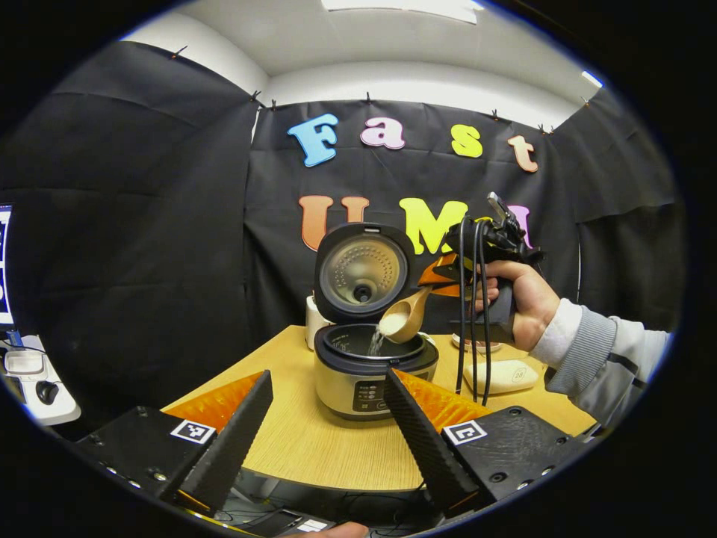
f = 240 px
Q: Need to know if pixel [421, 356] is further from the camera than pixel [509, 306]. Write 1 for yes and 0 for no.
A: 1
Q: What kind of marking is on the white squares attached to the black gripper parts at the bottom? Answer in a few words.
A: Black-and-white square tag patterns
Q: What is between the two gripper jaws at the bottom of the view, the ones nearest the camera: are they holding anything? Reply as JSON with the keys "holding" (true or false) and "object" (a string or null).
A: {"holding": false, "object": null}
Q: Tell me the distance from the viewpoint to pixel [157, 242]. (Unit: m) Roughly is fine.
A: 0.62
Q: In this photo, does the rice cooker at pixel [375, 373] lie less than 0.19 metres from the point the shot was taken from? Write 1 for yes and 0 for no.
A: 0
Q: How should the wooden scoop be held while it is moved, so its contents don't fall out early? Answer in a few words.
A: Keep it level
Q: Estimate depth: the table at pixel [308, 449]. (Unit: m) Roughly is fine.
A: 0.25
